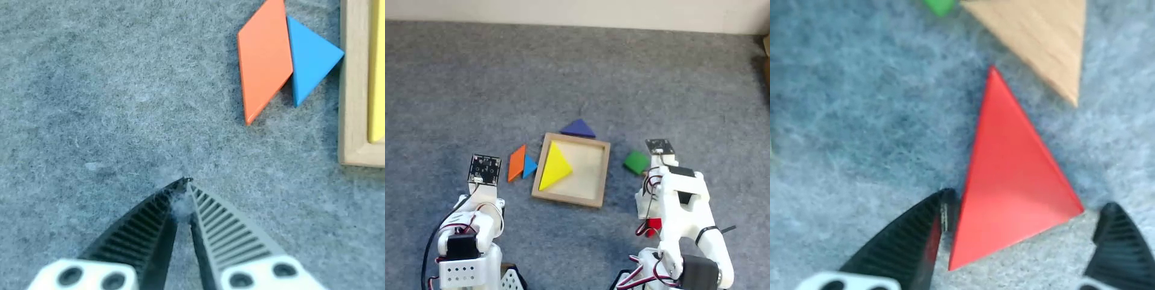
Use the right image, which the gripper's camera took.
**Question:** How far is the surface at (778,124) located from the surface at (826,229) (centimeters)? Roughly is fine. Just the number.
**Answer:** 5

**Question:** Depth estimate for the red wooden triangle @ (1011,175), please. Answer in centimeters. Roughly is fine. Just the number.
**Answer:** 10

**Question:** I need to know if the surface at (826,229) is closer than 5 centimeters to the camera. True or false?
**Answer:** false

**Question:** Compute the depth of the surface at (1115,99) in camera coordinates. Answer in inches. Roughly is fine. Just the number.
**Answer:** 4

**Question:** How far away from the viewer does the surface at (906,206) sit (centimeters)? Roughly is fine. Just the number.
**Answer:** 12

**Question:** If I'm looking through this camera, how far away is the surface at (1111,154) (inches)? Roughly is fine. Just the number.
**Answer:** 4

